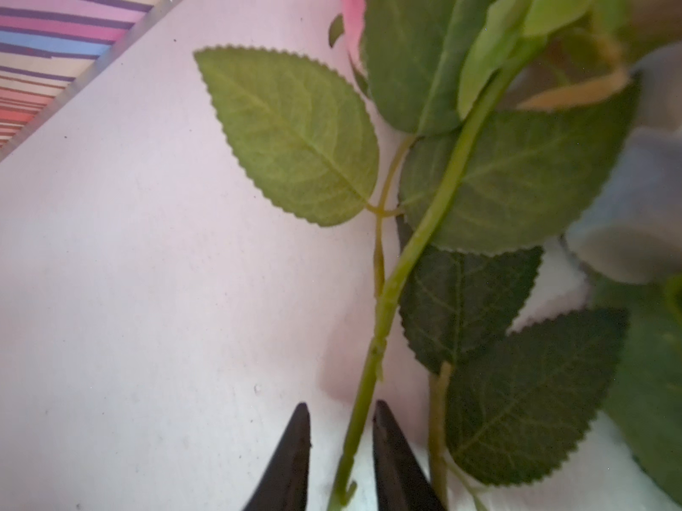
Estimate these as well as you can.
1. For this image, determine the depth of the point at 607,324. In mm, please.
74 millimeters.
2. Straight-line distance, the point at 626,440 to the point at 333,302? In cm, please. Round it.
9 centimeters.
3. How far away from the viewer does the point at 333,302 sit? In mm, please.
107 millimeters.
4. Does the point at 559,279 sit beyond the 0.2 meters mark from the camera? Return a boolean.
False
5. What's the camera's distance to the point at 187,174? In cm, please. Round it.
14 centimeters.
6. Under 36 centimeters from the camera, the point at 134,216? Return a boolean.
True
